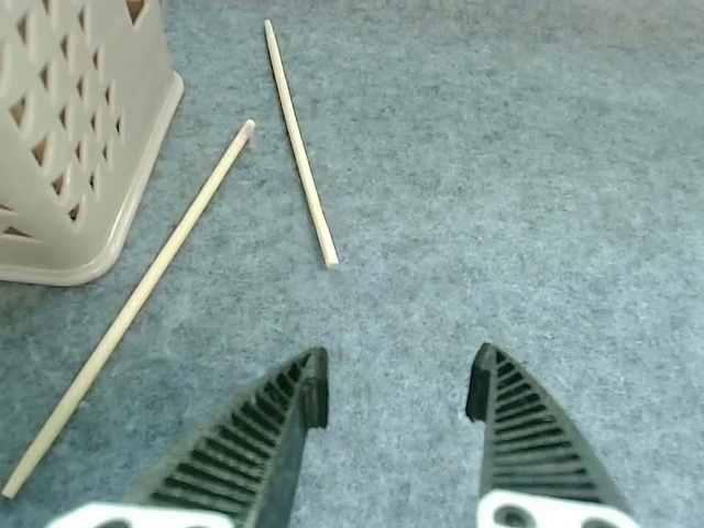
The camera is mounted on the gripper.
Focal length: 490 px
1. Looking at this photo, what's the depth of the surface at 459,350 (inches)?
8.1 inches
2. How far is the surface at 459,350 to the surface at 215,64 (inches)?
8.6 inches
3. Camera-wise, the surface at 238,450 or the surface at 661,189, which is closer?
the surface at 238,450
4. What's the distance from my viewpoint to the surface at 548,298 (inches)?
8.8 inches
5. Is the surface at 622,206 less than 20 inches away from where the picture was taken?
yes
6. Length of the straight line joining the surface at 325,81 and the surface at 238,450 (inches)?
9.8 inches
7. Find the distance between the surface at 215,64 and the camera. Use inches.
11.5 inches
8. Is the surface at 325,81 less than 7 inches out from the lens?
no
